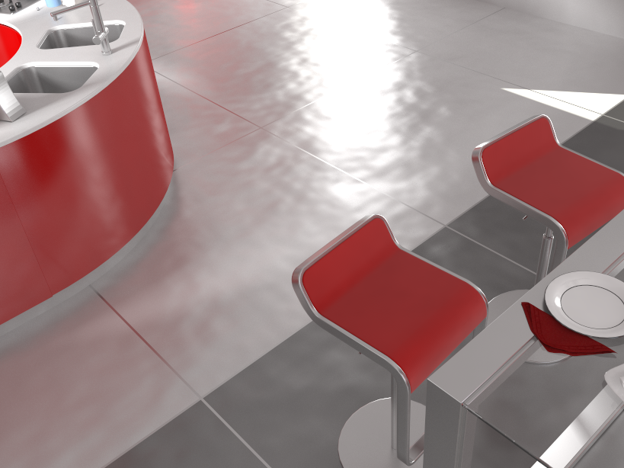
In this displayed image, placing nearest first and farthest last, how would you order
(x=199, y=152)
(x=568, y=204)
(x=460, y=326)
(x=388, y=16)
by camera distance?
(x=460, y=326) < (x=568, y=204) < (x=199, y=152) < (x=388, y=16)

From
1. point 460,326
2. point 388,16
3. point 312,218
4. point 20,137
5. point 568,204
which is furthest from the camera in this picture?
point 388,16

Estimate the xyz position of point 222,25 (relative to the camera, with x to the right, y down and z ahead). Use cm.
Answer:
(-77, -178, 575)

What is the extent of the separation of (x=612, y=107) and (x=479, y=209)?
55.1 inches

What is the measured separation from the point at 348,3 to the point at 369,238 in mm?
4350

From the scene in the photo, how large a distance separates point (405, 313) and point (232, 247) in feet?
5.32

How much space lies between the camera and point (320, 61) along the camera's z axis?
504cm

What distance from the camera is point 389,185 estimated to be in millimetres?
3720

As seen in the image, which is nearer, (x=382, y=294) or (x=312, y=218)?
(x=382, y=294)

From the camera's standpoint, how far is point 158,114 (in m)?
3.58

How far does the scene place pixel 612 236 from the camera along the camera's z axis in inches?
68.2

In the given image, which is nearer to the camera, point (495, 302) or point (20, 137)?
point (20, 137)

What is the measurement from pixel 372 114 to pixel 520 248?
1526 mm

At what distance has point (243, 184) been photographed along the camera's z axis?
3.83 metres

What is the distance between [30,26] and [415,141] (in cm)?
224

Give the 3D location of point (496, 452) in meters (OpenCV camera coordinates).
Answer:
(0.65, 0.77, 2.40)

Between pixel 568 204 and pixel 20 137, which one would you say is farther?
pixel 20 137

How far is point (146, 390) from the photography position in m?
2.73

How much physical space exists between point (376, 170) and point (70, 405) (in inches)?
80.5

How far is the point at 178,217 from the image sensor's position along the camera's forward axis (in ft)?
11.9

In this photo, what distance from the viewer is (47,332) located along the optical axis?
3027mm

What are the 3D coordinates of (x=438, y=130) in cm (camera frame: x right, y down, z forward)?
(78, -63, 414)

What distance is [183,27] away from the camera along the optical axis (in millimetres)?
5786
